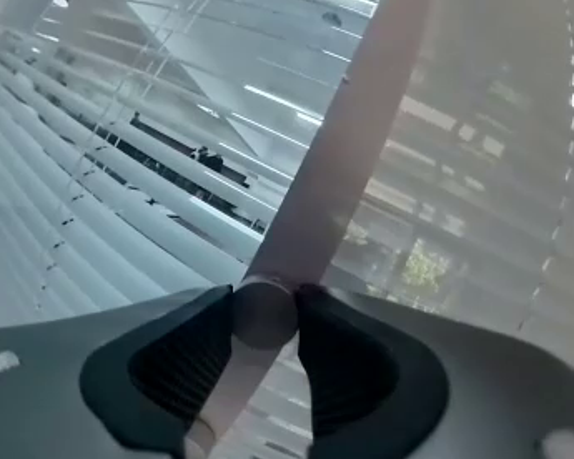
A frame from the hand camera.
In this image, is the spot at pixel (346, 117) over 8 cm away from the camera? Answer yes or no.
Yes.
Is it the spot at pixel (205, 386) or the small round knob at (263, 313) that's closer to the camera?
spot at pixel (205, 386)
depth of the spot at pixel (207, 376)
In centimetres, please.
9.1
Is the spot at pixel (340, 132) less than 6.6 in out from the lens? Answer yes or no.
Yes.
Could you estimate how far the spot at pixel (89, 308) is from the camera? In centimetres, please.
15.8
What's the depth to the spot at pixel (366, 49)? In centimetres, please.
9.7
